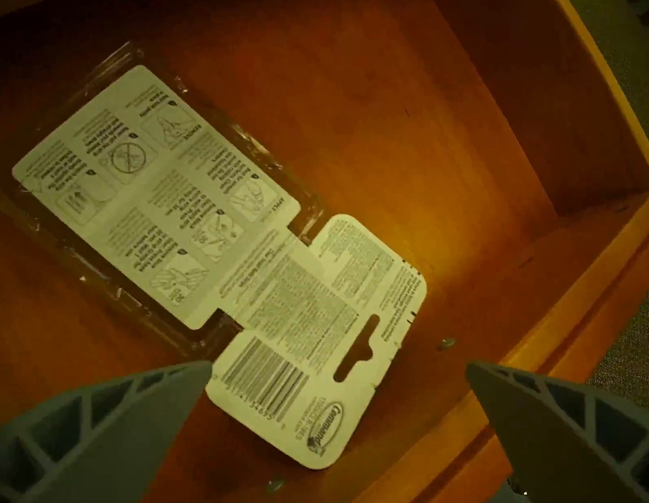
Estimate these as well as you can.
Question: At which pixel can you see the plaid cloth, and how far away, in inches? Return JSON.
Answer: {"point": null, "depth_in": null}

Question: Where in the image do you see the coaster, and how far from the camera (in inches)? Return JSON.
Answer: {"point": null, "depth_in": null}

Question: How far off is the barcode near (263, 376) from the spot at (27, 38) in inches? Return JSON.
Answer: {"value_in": 7.6}

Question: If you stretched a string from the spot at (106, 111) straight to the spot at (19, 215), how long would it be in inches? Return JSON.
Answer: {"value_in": 2.0}

